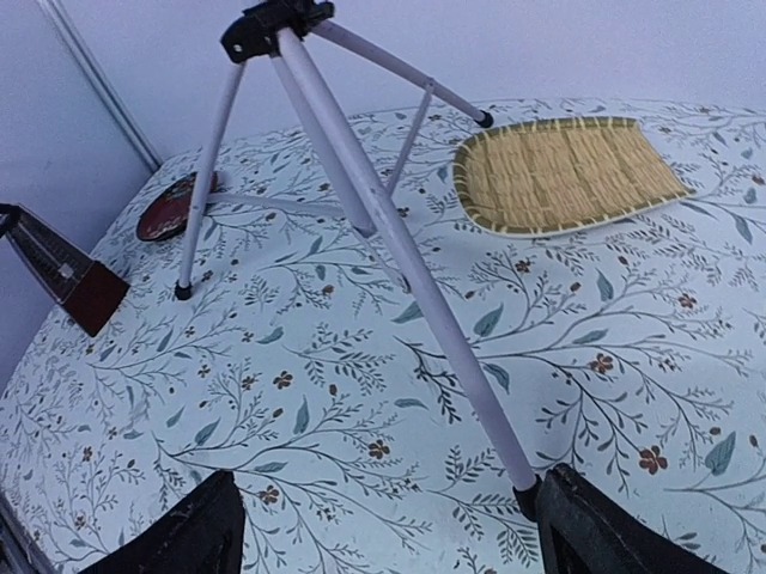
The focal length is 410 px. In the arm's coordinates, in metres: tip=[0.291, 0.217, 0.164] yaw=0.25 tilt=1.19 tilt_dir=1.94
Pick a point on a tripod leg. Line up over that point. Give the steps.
Tripod leg: pixel (206, 164)
Spot straight below the gripper: (469, 540)
Error right in the image ~ -0.142 m
Error up in the image ~ 0.236 m
Image right, in the arm's axes = (cos(yaw), sin(yaw)) = (cos(0.25), sin(0.25)) = (0.969, 0.247)
Image up, in the arm's axes = (-sin(yaw), cos(yaw)) = (-0.247, 0.969)
Move = error right * image right + error up * image up = -0.142 * (0.969, 0.247) + 0.236 * (-0.247, 0.969) = (-0.196, 0.194) m
Goal = tip + move = (0.291, 0.217) + (-0.196, 0.194) = (0.095, 0.411) m
Distance to move = sqrt((-0.196)**2 + 0.194**2) = 0.276 m
Already lined up (within 0.02 m)? 0.276 >= 0.02, so no
